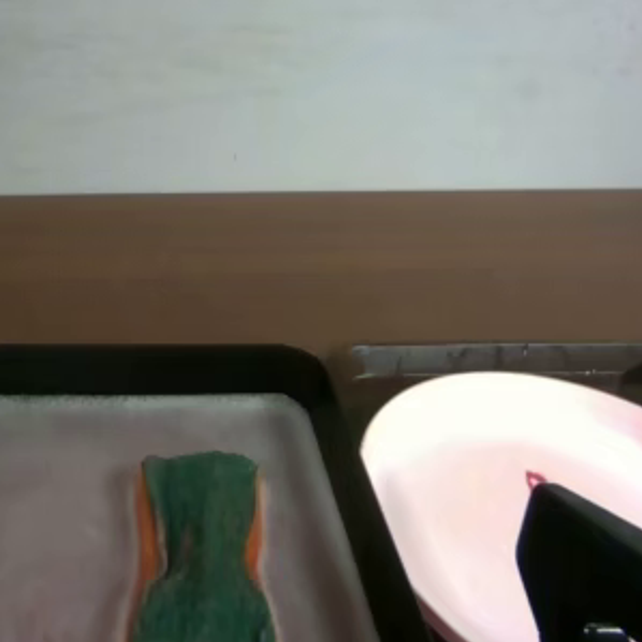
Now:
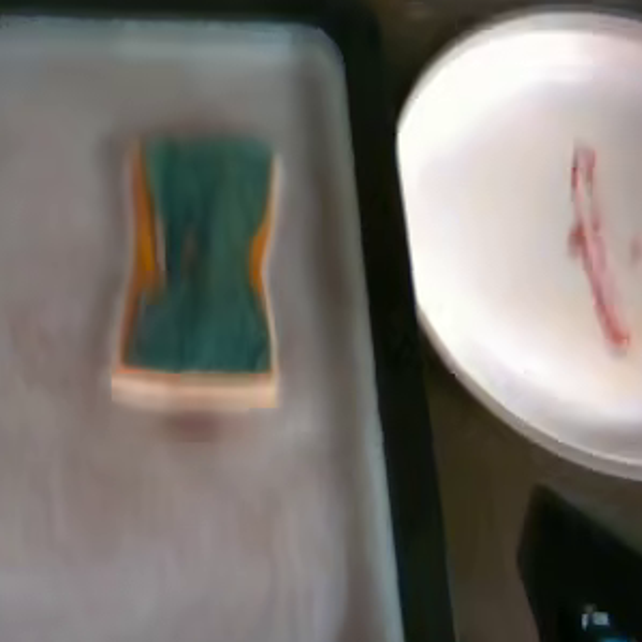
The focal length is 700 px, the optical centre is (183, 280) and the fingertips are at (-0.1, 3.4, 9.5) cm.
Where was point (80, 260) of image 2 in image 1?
[86, 571]
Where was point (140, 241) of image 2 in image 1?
[143, 547]
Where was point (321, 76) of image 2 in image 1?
[292, 426]
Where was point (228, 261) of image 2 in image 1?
[223, 549]
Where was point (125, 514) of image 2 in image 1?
out of view
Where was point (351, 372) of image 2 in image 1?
out of view
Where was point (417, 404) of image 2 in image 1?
out of view
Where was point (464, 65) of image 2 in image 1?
[409, 404]
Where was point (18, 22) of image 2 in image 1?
[44, 399]
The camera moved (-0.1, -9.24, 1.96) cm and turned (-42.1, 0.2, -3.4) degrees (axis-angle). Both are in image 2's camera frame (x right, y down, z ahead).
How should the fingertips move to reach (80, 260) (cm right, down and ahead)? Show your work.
In image 1: (86, 571)
Lens distortion: small
Without the rotation = (86, 571) rotated by (42.1, -0.2, 3.4) degrees = (84, 26)
Shift in y = 26 − 260 = -234 px
Pixels from centre = 26 − 280 = -254 px
Depth = (focal length × move down − pixels from centre × move ahead) / shift = (700 × (-9.24) − (-254) × 1.96) / (-234) = (-6468 − (-497.84)) / (-234) = -5970.16 / (-234) = 25.5 cm
Right of the camera = (x − centre x) × depth / focal length = (80 − 183) × 25.5 / 700 = -3.8 cm
Down from the camera = (y − centre y) × depth / focal length = (260 − 280) × 25.5 / 700 = -0.7 cm
From the fingertips = (right, down, depth) − fingertips = (-3.8, -0.7, 25.5) − (-0.1, 3.4, 9.5) = (-3.7, -4.1, 16.0) cm
Is that point where the fingertips would close? no
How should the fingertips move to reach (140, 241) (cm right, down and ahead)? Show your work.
In image 1: (143, 547)
Lens distortion: small
Without the rotation = (143, 547) rotated by (42.1, -0.2, 3.4) degrees = (140, 5)
Shift in y = 5 − 241 = -236 px
Pixels from centre = 5 − 280 = -275 px
Depth = (focal length × move down − pixels from centre × move ahead) / shift = (700 × (-9.24) − (-275) × 1.96) / (-236) = (-6468 − (-539)) / (-236) = -5929 / (-236) = 25.1 cm
Right of the camera = (x − centre x) × depth / focal length = (140 − 183) × 25.1 / 700 = -1.5 cm
Down from the camera = (y − centre y) × depth / focal length = (241 − 280) × 25.1 / 700 = -1.4 cm
From the fingertips = (right, down, depth) − fingertips = (-1.5, -1.4, 25.1) − (-0.1, 3.4, 9.5) = (-1.4, -4.8, 15.6) cm
Is that point where the fingertips would close? no
